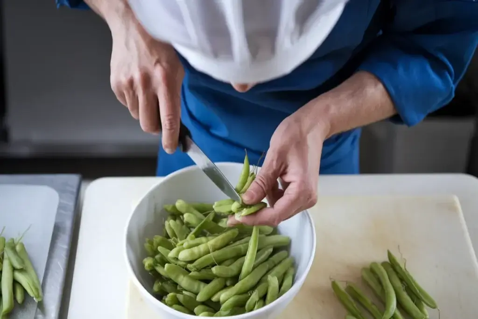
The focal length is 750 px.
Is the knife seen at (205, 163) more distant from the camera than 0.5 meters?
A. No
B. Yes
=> B
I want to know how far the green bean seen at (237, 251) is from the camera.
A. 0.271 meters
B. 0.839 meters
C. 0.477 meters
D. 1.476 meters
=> B
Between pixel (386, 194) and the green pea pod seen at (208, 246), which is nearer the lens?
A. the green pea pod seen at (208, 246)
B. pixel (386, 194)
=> A
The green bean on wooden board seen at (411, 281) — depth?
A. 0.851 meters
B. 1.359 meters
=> A
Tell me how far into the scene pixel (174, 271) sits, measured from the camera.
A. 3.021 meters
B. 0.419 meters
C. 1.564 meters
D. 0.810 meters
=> D
